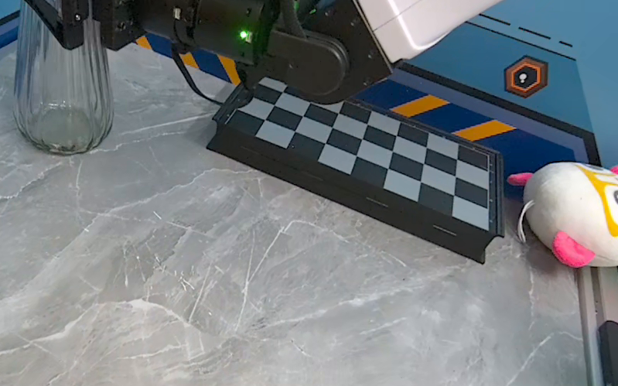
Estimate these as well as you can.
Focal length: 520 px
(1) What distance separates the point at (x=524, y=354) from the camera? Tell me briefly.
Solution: Roughly 51.0 centimetres.
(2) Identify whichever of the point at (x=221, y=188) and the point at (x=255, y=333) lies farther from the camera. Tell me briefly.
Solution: The point at (x=221, y=188) is the farther one.
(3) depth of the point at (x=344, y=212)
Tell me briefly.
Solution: Around 58.1 centimetres.
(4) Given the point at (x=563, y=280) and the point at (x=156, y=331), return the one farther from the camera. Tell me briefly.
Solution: The point at (x=563, y=280), it's more distant.
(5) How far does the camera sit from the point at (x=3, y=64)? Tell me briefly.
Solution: About 59.4 centimetres.
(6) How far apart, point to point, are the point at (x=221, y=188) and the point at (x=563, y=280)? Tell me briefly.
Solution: Straight line: 36.9 centimetres.
